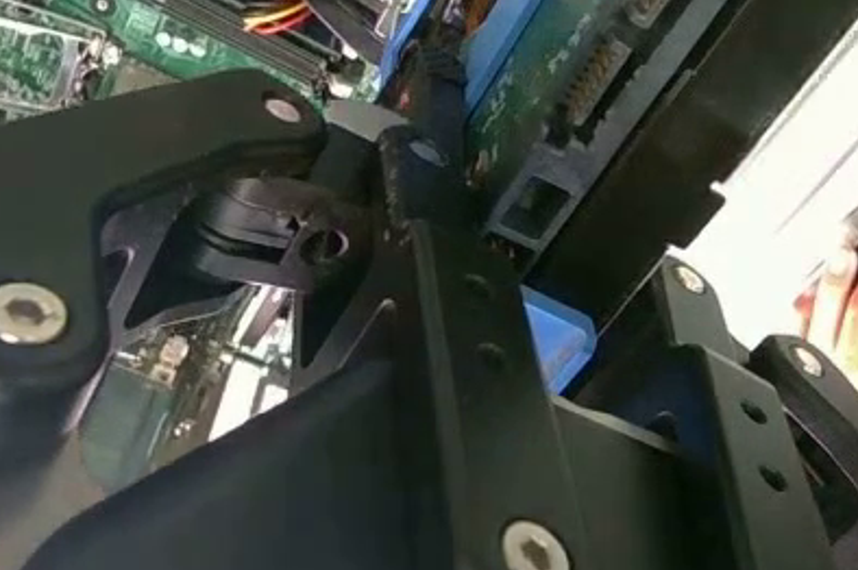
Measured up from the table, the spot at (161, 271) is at 30cm.
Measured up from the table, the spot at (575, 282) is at 28cm.
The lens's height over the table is 38cm.
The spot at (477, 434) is 33cm above the table.
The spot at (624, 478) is 32cm above the table.
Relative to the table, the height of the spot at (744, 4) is 28cm.
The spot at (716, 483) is 33cm above the table.
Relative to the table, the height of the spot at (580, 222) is 28cm.
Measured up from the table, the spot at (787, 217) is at 0cm.
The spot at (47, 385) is 34cm above the table.
